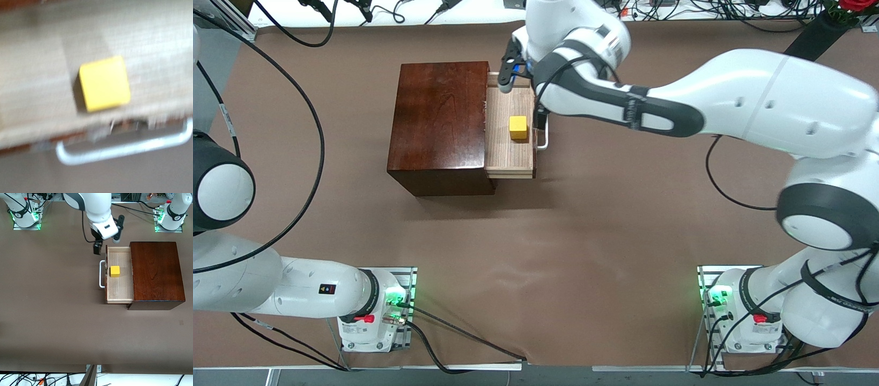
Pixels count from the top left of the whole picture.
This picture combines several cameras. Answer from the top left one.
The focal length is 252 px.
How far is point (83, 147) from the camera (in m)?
0.46
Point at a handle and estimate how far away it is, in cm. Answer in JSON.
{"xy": [125, 149], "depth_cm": 34.3}
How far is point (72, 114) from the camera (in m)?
0.34
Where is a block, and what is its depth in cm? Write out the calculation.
Pixel: (104, 82)
Edges: (99, 60), (110, 107)
Size in pixels = √((110 - 99)² + (107 - 60)²) = 48 px
Actual size ≈ 5.3 cm
Depth = focal length × actual size / size in pixels = 252 × 5.3 / 48 = 27.8 cm
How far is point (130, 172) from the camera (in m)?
0.46
